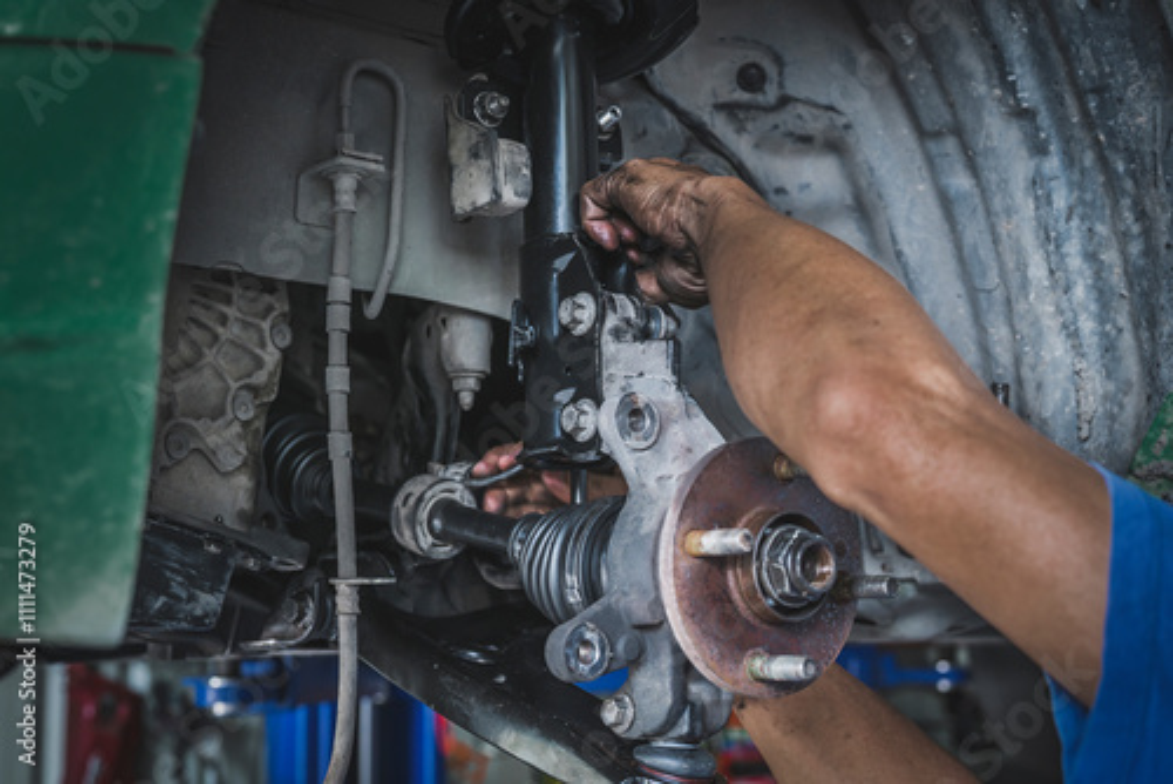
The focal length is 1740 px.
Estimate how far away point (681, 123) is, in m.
1.466
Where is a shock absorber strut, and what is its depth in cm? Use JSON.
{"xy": [559, 252], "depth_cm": 119.5}
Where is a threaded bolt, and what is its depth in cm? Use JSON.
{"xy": [780, 667], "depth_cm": 99.9}
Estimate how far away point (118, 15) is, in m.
0.945
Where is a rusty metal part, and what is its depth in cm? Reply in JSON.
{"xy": [730, 580], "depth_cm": 102.5}
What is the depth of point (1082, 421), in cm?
137.2
